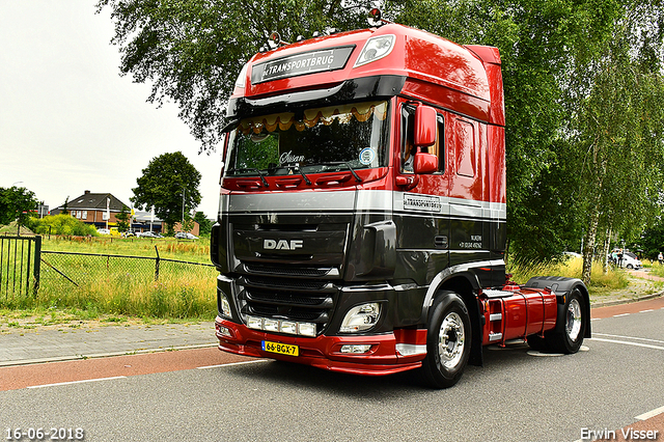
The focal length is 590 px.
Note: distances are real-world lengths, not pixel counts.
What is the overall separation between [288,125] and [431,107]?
1.53 m

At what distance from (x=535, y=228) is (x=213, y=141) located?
12.8 metres

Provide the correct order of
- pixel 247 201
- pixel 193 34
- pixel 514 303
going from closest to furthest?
pixel 247 201 < pixel 514 303 < pixel 193 34

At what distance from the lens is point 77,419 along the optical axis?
4906mm

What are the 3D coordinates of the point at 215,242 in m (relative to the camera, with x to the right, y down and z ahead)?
(-1.36, 0.25, 6.87)

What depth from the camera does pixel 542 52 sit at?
17.9 m

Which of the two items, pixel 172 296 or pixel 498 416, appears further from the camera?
pixel 172 296

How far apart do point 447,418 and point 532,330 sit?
3.28 m

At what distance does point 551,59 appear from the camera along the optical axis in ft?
61.3

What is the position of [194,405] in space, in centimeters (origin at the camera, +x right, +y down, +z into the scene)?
(-127, 170, 546)

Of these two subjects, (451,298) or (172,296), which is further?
(172,296)

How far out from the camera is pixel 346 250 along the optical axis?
18.8 feet

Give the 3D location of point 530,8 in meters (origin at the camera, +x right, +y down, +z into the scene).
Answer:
(5.85, -6.24, 17.41)

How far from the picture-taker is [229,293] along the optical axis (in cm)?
656

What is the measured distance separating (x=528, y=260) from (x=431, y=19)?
1043 centimetres

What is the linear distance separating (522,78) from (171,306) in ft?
38.0

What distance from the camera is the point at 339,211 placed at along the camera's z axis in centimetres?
580

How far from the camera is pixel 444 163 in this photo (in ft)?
21.3

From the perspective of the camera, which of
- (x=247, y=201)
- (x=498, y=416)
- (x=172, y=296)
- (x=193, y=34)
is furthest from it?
(x=193, y=34)

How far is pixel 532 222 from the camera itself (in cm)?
2341

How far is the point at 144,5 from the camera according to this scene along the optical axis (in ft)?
56.9

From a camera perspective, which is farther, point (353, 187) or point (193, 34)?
point (193, 34)

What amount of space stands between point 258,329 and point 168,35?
43.7ft
